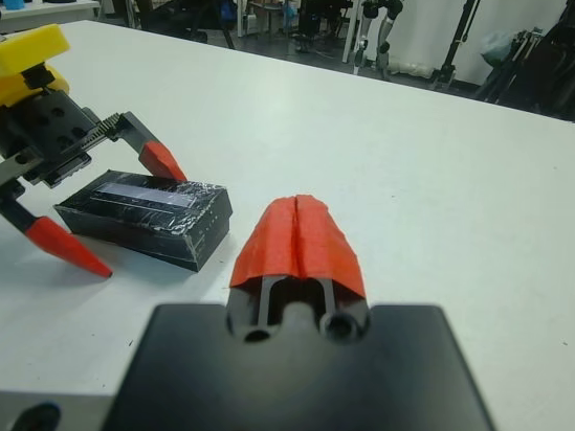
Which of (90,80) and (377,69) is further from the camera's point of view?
(377,69)

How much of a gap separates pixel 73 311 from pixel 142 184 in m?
0.10

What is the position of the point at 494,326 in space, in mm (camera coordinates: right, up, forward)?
(140, -75, 204)

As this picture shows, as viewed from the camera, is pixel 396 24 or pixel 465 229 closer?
pixel 465 229

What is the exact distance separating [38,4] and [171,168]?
1133 millimetres

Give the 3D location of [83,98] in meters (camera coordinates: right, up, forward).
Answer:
(-0.270, 0.154, 0.425)

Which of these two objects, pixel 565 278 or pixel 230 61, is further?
pixel 230 61

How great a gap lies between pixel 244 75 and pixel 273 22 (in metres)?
3.62

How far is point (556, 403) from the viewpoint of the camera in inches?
6.58

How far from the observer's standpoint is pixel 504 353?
190mm

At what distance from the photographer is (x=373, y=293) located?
21.8cm

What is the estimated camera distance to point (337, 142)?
397 mm

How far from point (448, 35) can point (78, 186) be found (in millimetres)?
3422

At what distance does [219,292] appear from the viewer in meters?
0.20

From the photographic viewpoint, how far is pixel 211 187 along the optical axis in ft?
0.75

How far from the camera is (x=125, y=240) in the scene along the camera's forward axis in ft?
0.72

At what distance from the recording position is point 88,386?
155 mm

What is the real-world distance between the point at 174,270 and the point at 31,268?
3.63 inches

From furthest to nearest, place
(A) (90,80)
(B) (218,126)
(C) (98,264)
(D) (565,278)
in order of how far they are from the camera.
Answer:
(A) (90,80), (B) (218,126), (D) (565,278), (C) (98,264)

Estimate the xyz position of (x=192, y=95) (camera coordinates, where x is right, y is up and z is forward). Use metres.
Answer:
(-0.139, 0.174, 0.469)

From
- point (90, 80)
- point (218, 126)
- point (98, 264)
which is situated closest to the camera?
point (98, 264)

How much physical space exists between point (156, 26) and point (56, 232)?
2841mm

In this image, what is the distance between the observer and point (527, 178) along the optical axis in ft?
1.22
